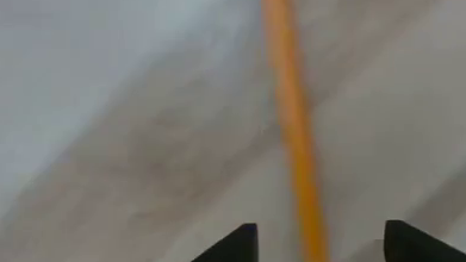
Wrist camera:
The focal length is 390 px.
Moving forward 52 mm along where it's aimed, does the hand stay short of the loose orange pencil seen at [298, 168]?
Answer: no
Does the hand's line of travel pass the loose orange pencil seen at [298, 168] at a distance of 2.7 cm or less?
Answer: yes
